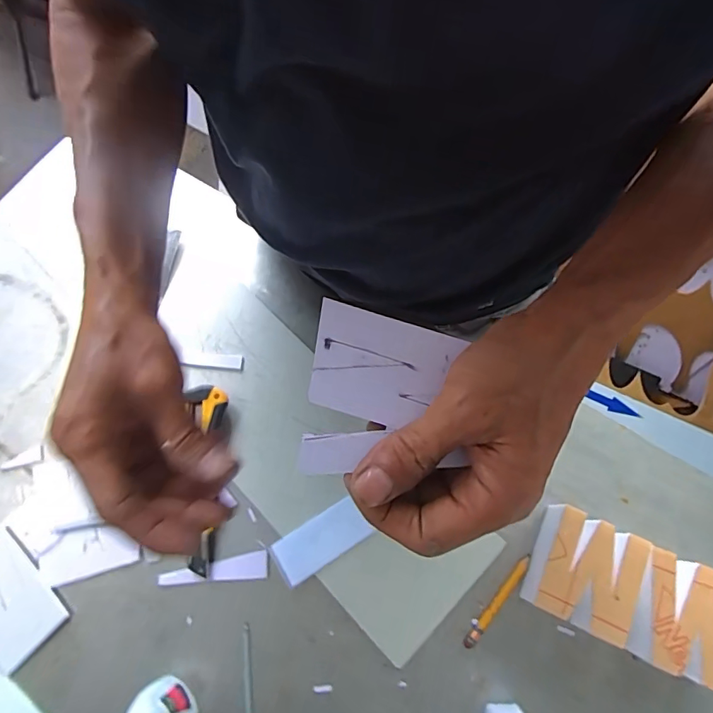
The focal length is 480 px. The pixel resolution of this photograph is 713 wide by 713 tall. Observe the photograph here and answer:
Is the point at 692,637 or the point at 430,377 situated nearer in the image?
the point at 430,377

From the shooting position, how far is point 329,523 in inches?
16.69

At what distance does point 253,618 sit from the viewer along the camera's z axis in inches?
16.12

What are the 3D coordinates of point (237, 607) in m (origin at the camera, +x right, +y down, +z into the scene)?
(-0.103, 0.218, 0.412)

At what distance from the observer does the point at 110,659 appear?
39.8 cm

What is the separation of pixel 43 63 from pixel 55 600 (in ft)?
6.165

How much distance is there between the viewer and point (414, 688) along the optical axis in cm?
38.9

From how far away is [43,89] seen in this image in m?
1.595

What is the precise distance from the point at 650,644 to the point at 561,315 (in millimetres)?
305

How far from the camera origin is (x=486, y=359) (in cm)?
20.4

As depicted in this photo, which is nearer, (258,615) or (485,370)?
(485,370)

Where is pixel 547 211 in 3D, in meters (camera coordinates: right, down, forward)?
(0.120, -0.091, 0.298)

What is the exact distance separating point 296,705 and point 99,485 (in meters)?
0.280

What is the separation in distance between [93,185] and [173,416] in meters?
0.157

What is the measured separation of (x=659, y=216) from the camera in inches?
9.42

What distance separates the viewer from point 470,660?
0.393 metres

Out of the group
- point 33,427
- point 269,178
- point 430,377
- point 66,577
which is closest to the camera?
point 430,377

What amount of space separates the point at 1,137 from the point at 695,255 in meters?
2.035

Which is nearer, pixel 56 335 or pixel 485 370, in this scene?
pixel 485 370

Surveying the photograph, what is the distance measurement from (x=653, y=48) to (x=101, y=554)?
0.516m

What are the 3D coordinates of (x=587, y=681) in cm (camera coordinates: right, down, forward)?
(18.8, 26.6, 38.9)

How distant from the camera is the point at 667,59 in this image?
0.191 meters

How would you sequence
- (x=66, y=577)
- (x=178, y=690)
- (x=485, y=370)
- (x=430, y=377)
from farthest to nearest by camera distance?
(x=66, y=577)
(x=178, y=690)
(x=430, y=377)
(x=485, y=370)
